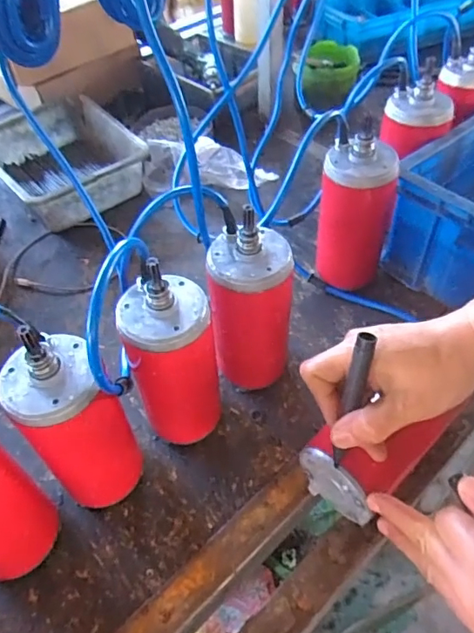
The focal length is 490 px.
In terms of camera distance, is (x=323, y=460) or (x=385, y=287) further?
(x=385, y=287)

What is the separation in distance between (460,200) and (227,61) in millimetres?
634

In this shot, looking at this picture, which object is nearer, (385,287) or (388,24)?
(385,287)

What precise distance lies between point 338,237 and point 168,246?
0.815 ft

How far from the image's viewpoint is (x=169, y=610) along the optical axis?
39.9 cm

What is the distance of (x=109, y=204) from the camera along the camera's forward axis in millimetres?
741

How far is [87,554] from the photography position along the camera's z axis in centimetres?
43.4

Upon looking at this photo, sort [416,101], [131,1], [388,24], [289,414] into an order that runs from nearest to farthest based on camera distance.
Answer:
[131,1], [289,414], [416,101], [388,24]

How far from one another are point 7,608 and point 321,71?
86.2cm

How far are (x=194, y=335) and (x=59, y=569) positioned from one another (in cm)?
24.4

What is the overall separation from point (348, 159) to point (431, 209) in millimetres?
104

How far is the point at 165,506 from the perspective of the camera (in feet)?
1.49

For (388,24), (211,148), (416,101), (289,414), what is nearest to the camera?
(289,414)

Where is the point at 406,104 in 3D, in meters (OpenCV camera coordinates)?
(0.196, -0.246, 0.566)

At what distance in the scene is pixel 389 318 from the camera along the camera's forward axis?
58.8cm

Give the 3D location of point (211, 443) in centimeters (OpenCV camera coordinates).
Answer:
(-2.6, 12.8, 49.3)

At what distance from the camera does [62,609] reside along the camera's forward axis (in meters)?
0.41

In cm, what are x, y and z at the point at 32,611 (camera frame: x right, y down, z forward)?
(-17.0, 24.6, 40.5)

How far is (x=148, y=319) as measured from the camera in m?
0.38

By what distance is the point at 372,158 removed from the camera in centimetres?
49.9

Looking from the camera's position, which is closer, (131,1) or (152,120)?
(131,1)

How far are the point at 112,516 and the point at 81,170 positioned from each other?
0.56 m

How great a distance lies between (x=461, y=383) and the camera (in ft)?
1.14
